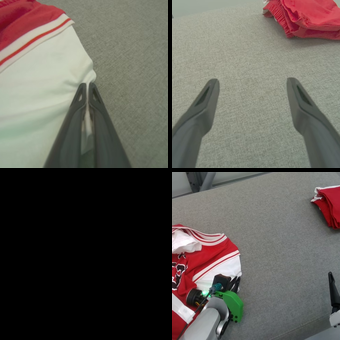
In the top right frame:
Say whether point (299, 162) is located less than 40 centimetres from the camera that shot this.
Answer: Yes
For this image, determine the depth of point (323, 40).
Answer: Approx. 27.8 centimetres
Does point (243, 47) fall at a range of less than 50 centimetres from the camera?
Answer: Yes
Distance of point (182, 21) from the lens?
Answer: Approx. 35.7 centimetres
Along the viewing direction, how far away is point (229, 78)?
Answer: Approx. 22.4 centimetres
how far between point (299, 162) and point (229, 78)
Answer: Approx. 12.5 centimetres
